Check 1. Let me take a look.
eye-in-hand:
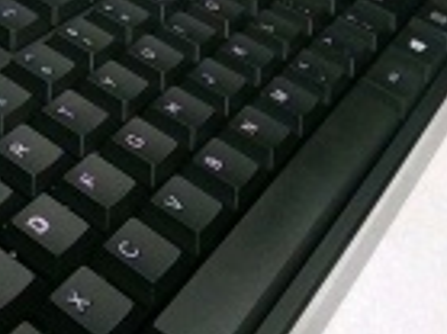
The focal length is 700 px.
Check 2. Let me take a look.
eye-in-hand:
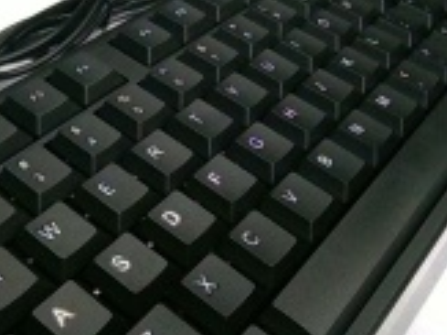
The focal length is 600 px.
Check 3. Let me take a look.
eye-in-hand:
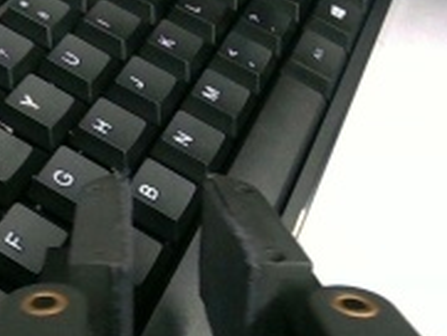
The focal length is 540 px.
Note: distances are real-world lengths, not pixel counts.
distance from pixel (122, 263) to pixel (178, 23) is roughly 11.0 cm
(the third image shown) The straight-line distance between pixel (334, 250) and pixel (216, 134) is 4.9 cm.
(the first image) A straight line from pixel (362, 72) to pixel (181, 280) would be 11.1 cm long.
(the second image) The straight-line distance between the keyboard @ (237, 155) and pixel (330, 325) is 5.9 cm.
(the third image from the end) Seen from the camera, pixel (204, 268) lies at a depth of 16.0 cm.
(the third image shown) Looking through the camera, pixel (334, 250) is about 16.0 cm away.
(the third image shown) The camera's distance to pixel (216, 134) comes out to 14.5 cm.
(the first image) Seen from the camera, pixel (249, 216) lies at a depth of 17.5 cm.
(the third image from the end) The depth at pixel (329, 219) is 18.7 cm.
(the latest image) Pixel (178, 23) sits 16.5 cm from the camera.
